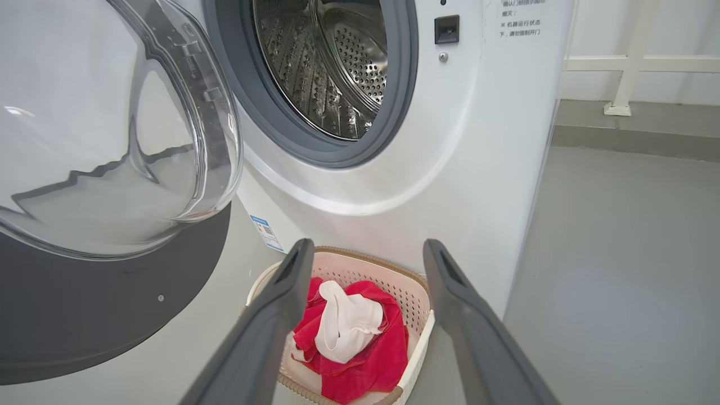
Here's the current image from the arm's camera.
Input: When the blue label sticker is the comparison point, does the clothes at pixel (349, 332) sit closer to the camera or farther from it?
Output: closer
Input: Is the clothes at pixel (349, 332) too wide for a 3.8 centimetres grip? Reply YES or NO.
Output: YES
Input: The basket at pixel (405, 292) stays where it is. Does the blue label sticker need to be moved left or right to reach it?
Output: right
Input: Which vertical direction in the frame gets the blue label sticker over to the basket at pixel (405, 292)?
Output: down
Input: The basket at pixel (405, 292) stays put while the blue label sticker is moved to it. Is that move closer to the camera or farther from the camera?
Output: closer
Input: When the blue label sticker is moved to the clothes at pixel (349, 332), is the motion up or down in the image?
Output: down
